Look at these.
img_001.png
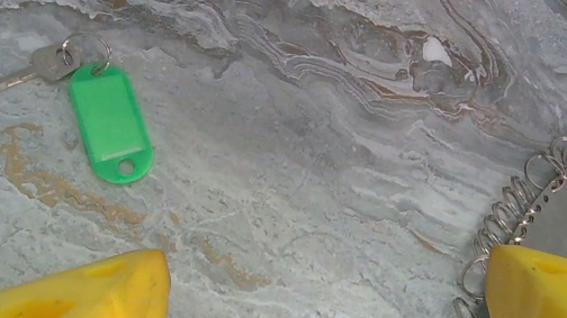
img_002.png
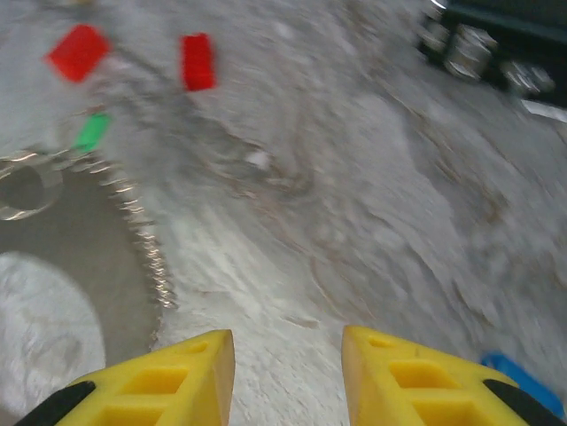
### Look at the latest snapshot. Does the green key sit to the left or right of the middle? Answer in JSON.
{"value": "left"}

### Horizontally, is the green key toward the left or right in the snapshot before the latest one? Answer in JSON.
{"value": "left"}

